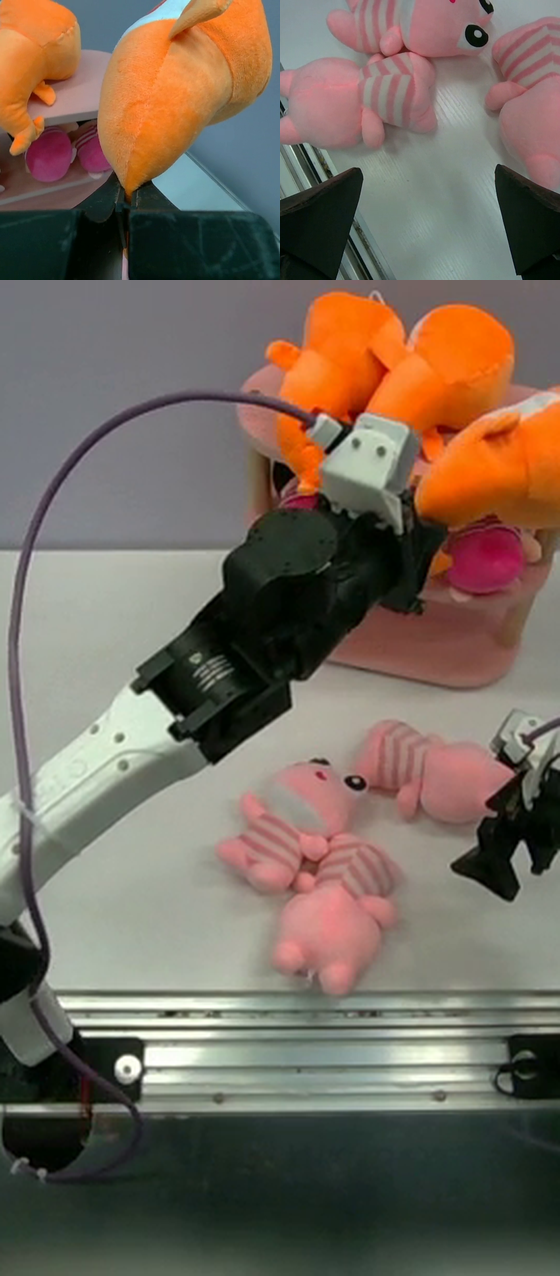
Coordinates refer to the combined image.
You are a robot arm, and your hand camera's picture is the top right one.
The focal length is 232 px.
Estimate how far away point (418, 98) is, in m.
0.255
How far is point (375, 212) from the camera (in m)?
0.303
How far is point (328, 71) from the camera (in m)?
0.258
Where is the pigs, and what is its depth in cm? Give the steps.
Pixel: (334, 108)
Edge pixels: (289, 107), (429, 98)
Size in the image = sqrt((429 - 289)^2 + (107 - 98)^2) = 140 px
Real size: about 15.8 cm
Depth = focal length * real size / size in the image = 232 * 15.8 / 140 = 26.2 cm
